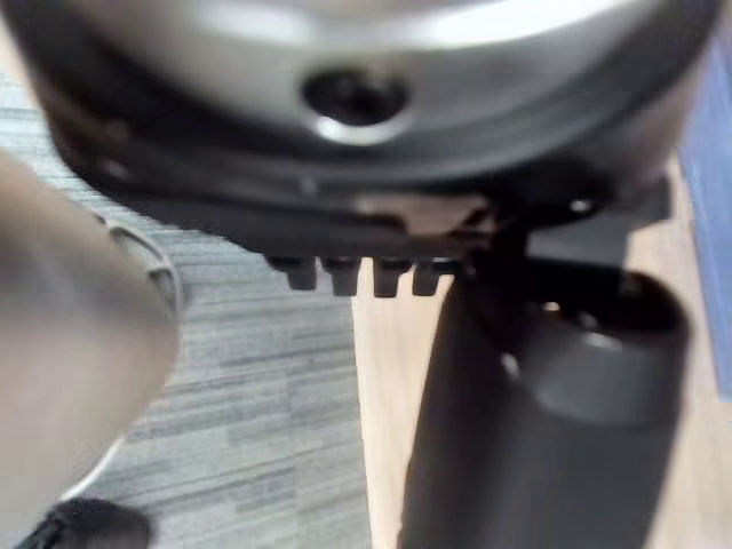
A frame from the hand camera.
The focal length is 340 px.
Operator: If you measured straight from the spot at pixel (703, 233) to the spot at pixel (634, 213) with a ruler, what would you get? A rough figure will do.
Robot: It comes to 27 cm.
Operator: If you measured straight from the spot at pixel (511, 355) to the spot at pixel (446, 328) with a ruler, what would you get? A rough figure will do.
Robot: It comes to 2 cm.
Operator: If you measured straight from the spot at pixel (145, 514) to the spot at pixel (633, 524) with a ruler, what would you get? A rough figure will do.
Robot: It comes to 64 cm.
